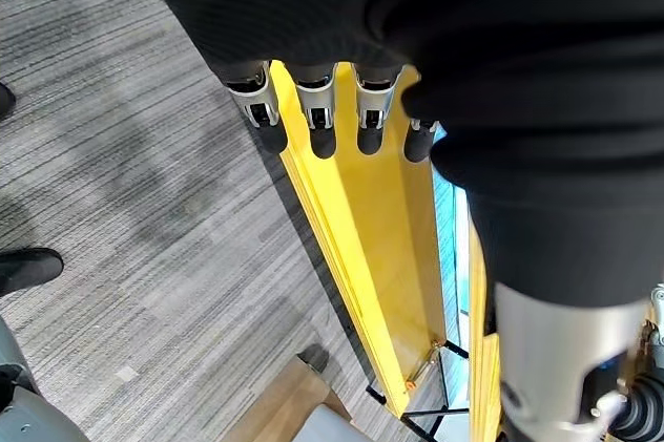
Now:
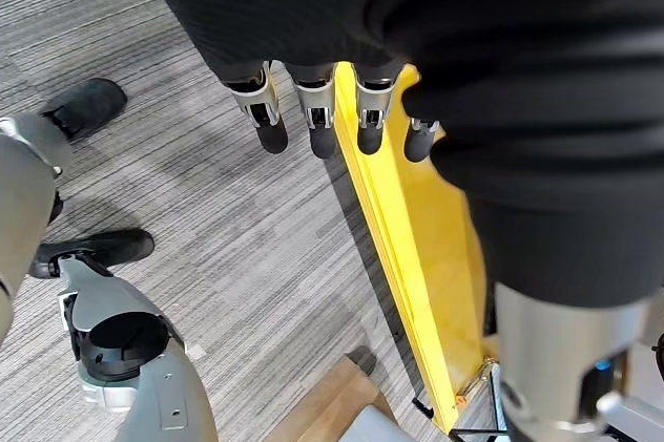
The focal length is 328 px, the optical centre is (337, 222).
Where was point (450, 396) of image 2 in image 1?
[400, 383]
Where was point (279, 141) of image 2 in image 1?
on the gripper
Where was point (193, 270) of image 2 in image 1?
[115, 287]
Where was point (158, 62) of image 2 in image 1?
[51, 54]
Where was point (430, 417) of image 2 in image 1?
[383, 403]
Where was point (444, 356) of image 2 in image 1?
[394, 347]
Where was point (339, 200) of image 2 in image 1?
[283, 200]
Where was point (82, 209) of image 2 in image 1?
out of view
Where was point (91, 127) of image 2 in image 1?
out of view
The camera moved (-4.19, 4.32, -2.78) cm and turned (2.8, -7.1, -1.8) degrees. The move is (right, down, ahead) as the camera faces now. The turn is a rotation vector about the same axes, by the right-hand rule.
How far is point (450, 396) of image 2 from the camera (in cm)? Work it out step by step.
In image 1: (400, 383)
Lens distortion: small
Without the rotation = (400, 383) rotated by (-2.8, 7.1, 1.8) degrees = (440, 412)
Parallax in y = 412 - 396 = 16 px
Pixels from centre = 412 - 222 = 190 px
Depth = (focal length × move down - pixels from centre × move ahead) / parallax = (328 × 4.32 - 190 × (-2.78)) / 16 = (1416.96 - (-528.2)) / 16 = 1945.16 / 16 = 121.6 cm
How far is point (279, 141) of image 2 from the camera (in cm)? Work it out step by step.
In image 1: it moves with the camera, so can't triangulate
Estimated depth ≈ 16.9 cm
